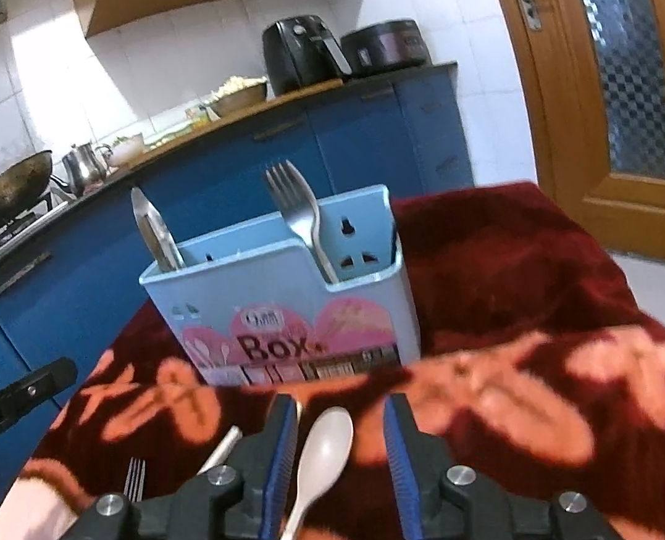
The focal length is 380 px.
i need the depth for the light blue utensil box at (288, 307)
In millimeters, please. ~241 millimeters.
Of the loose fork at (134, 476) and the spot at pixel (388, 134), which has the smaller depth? The loose fork at (134, 476).
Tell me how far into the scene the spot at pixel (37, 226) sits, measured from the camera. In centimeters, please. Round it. ~53 centimeters.
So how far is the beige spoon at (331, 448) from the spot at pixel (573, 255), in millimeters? ~250 millimeters.
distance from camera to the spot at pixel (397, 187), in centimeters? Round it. ~118 centimeters.
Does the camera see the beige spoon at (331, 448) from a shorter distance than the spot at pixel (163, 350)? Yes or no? Yes.
